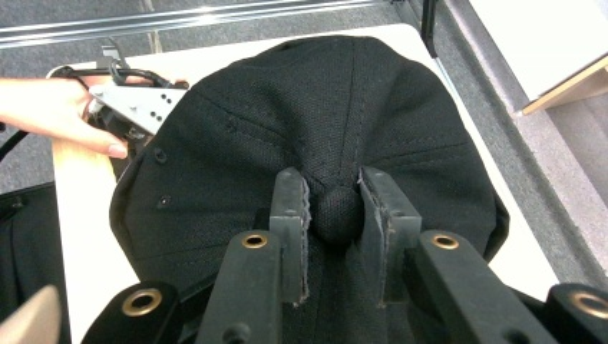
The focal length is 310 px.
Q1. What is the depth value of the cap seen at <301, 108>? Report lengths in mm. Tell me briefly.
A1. In this image, the depth of the cap seen at <301, 108> is roughly 104 mm.

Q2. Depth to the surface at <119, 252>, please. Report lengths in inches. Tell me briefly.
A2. Seen from the camera, the surface at <119, 252> lies at a depth of 14 in.

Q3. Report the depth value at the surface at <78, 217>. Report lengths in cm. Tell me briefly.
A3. The range from the camera to the surface at <78, 217> is 36 cm.

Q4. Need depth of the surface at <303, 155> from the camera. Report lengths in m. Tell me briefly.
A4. The surface at <303, 155> sits 0.10 m from the camera.

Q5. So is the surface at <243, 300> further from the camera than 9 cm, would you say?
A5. No

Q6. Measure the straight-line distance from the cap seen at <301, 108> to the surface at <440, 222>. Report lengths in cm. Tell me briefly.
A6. As the crow flies, the cap seen at <301, 108> to the surface at <440, 222> is 7 cm.

